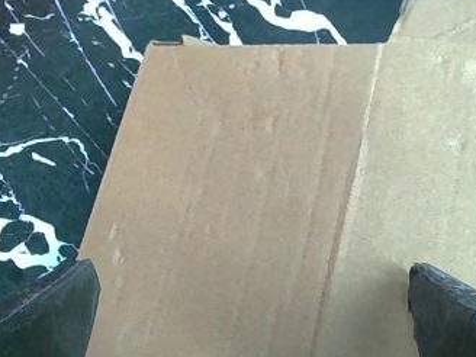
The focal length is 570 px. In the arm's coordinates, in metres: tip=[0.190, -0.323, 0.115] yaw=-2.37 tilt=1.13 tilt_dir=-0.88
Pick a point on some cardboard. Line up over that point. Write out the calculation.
Cardboard: pixel (280, 182)
Spot straight below the gripper: (238, 284)
Error right in the image ≈ 0.012 m
Error up in the image ≈ 0.031 m
Image right, in the arm's axes = (cos(yaw), sin(yaw)) = (cos(-2.37), sin(-2.37)) = (-0.717, -0.697)
Image up, in the arm's axes = (-sin(yaw), cos(yaw)) = (0.697, -0.717)
Move = error right × image right + error up × image up = 0.012 × (-0.717, -0.697) + 0.031 × (0.697, -0.717) = (0.013, -0.031) m
New position = tip + move = (0.190, -0.323) + (0.013, -0.031) = (0.203, -0.354) m
Distance to move = √(0.013² + (-0.031)²) = 0.034 m
Lined up before moving (within 0.02 m)? 0.034 ≥ 0.02, so no
